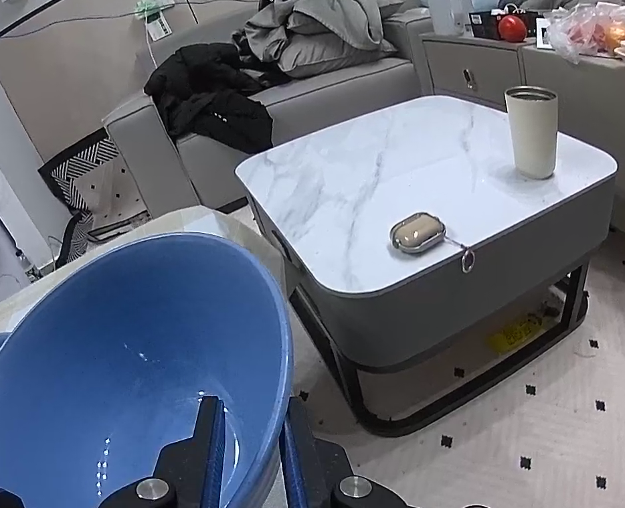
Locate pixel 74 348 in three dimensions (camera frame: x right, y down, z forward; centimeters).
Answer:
(-13.5, 5.2, 20.1)

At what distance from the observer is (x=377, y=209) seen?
64.9 cm

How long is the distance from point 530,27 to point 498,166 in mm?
601

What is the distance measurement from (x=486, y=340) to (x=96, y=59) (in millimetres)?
2221

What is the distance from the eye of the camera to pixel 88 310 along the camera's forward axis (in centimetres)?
20.7

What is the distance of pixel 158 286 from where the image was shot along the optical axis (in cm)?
21.1

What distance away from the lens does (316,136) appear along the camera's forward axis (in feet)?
3.36

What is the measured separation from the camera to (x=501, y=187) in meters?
0.62

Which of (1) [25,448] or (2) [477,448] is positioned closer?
(1) [25,448]

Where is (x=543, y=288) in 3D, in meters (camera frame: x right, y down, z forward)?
(0.405, 0.046, 0.634)

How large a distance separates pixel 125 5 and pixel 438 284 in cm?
218.0

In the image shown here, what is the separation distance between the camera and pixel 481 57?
1.06 m

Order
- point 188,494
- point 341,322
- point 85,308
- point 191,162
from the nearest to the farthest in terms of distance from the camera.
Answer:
1. point 188,494
2. point 85,308
3. point 341,322
4. point 191,162

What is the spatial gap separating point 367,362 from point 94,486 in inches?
18.34

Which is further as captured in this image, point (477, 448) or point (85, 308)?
point (477, 448)

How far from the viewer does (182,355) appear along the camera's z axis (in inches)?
8.31

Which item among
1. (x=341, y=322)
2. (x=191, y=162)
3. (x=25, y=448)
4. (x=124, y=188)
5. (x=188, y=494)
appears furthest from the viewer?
(x=124, y=188)

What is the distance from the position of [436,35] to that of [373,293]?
44.21 inches

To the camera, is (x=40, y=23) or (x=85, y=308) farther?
(x=40, y=23)

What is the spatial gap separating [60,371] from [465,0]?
1.42 m

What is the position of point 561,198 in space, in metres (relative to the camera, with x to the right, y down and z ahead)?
(0.398, -0.100, 0.564)

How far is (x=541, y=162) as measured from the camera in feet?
1.96

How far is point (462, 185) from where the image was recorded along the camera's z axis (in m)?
0.65
